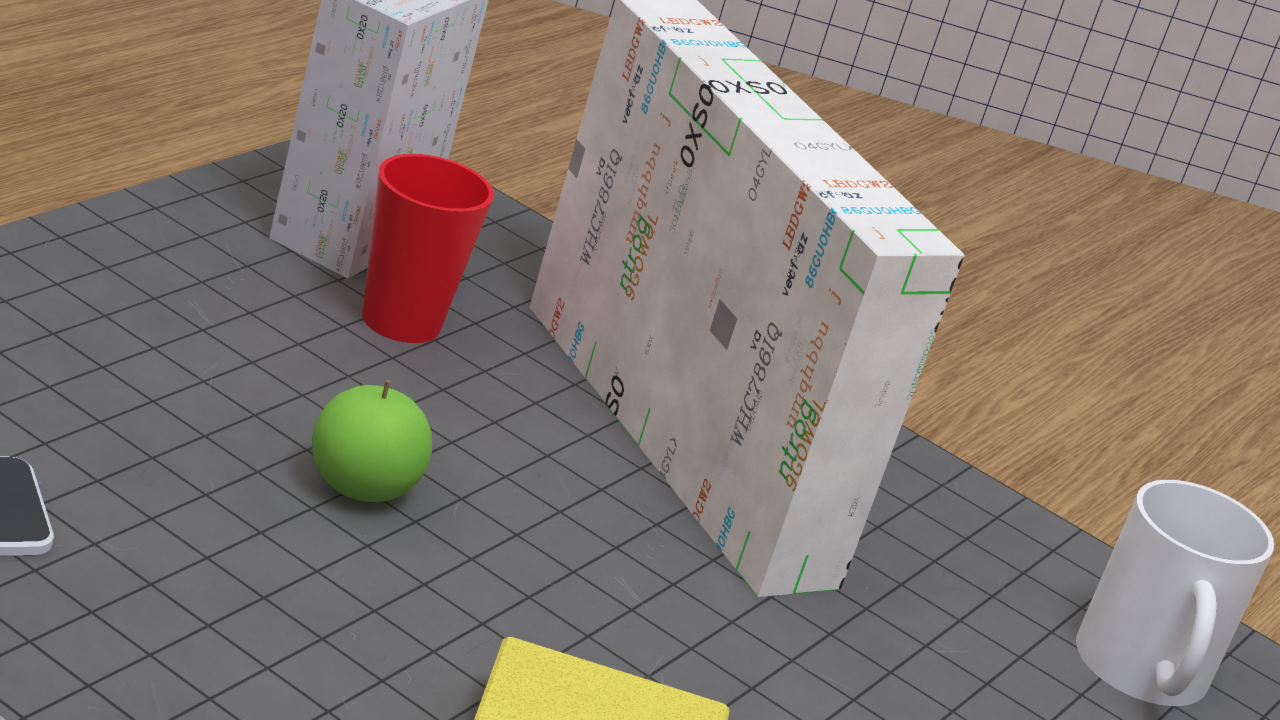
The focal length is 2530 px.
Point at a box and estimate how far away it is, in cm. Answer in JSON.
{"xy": [740, 292], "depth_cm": 134.8}
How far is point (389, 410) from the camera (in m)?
1.298
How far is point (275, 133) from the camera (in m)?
3.194
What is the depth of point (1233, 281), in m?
3.594
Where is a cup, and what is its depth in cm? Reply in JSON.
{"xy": [421, 243], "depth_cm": 143.5}
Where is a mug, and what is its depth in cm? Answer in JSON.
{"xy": [1173, 592], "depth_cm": 132.4}
